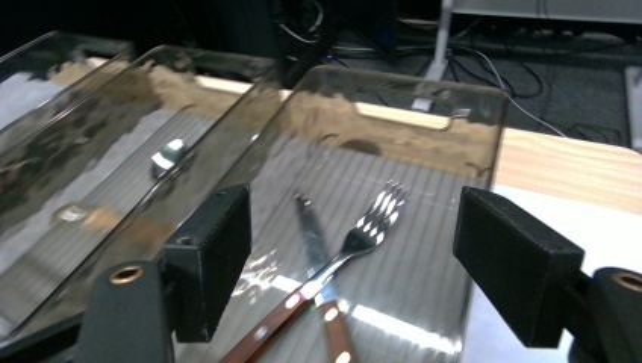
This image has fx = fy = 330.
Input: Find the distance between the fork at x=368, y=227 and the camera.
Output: 0.253 metres
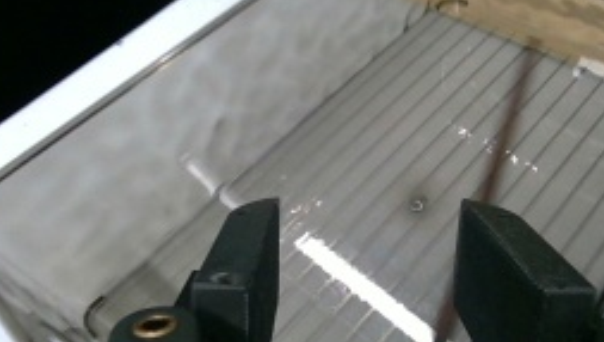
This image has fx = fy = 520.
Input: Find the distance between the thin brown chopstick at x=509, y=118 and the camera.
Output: 0.236 metres
